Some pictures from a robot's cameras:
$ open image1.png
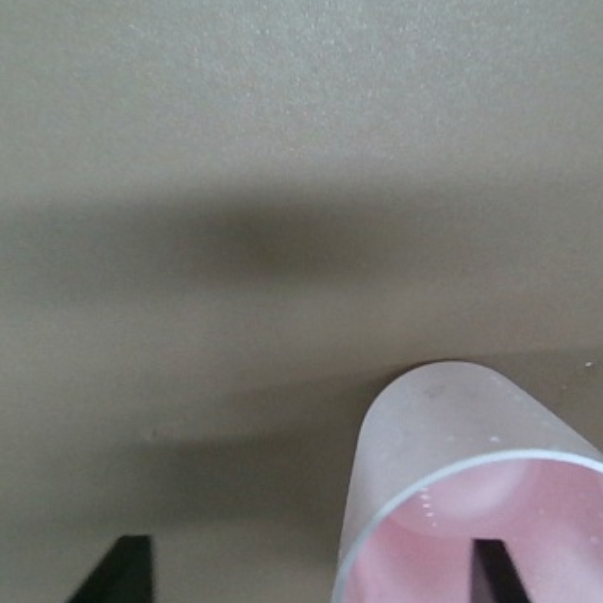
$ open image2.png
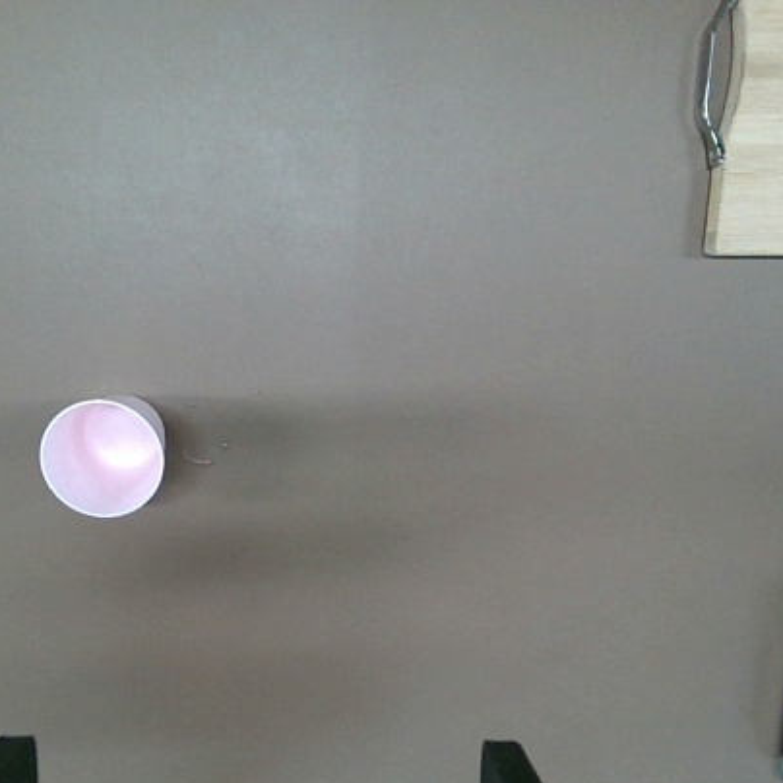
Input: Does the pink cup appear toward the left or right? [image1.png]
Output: Right.
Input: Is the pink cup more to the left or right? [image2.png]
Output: Left.
